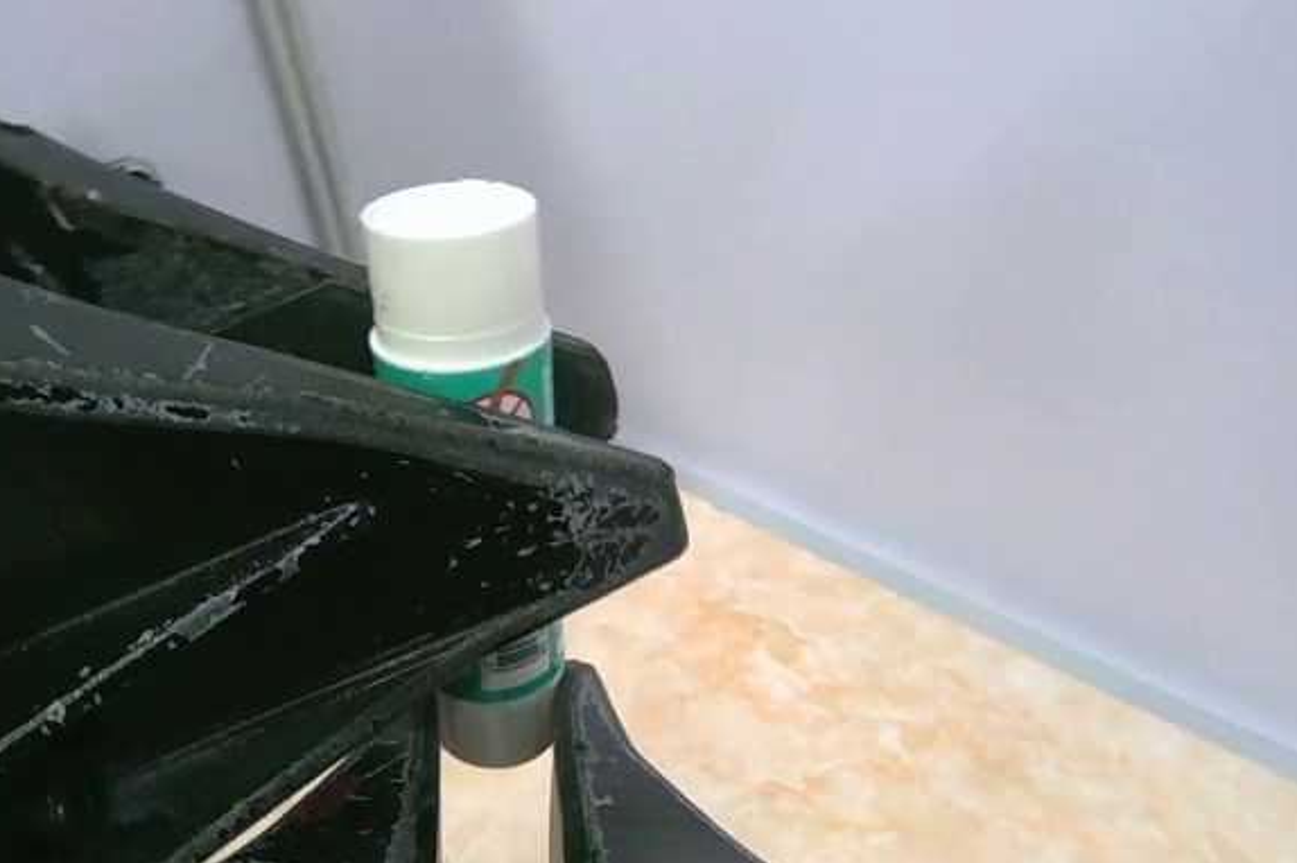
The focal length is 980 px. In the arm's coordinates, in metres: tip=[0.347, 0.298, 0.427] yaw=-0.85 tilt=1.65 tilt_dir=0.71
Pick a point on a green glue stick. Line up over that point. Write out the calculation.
Green glue stick: at (459, 340)
Going straight down, the gripper lands at: (510, 683)
Offset right in the picture ≈ 0.002 m
Offset up in the picture ≈ -0.006 m (as if seen from straight overhead; perspective puts the point's pixel above the landing spot)
Picture right, in the arm's axes = (cos(yaw), sin(yaw)) = (cos(-0.85), sin(-0.85)) = (0.660, -0.751)
Picture up, in the arm's axes = (-sin(yaw), cos(yaw)) = (0.751, 0.660)
Move = offset right × picture right + offset up × picture up = 0.002 × (0.660, -0.751) + (-0.006) × (0.751, 0.660) = (-0.003, -0.005) m
New position = tip + move = (0.347, 0.298) + (-0.003, -0.005) = (0.344, 0.293) m
Distance to move = √((-0.003)² + (-0.005)²) = 0.006 m
Lined up already (within 0.02 m)? 0.006 < 0.02, so yes
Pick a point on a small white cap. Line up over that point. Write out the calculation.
Small white cap: at (453, 247)
Going straight down, the gripper lands at: (510, 683)
Offset right in the picture ≈ 0.002 m
Offset up in the picture ≈ -0.004 m
Picture right, in the arm's axes = (cos(yaw), sin(yaw)) = (cos(-0.85), sin(-0.85)) = (0.660, -0.751)
Picture up, in the arm's axes = (-sin(yaw), cos(yaw)) = (0.751, 0.660)
Move = offset right × picture right + offset up × picture up = 0.002 × (0.660, -0.751) + (-0.004) × (0.751, 0.660) = (-0.002, -0.004) m
New position = tip + move = (0.347, 0.298) + (-0.002, -0.004) = (0.345, 0.294) m
Distance to move = √((-0.002)² + (-0.004)²) = 0.004 m
Lined up already (within 0.02 m)? 0.004 < 0.02, so yes
